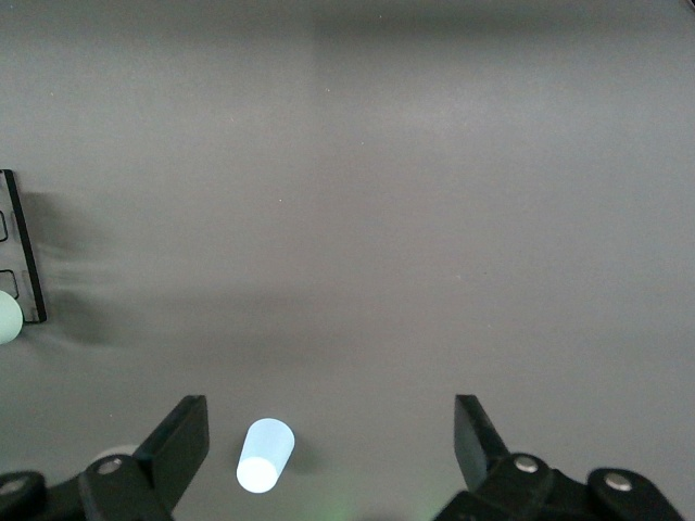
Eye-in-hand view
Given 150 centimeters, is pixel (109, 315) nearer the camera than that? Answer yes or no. yes
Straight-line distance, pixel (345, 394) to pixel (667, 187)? about 528 millimeters
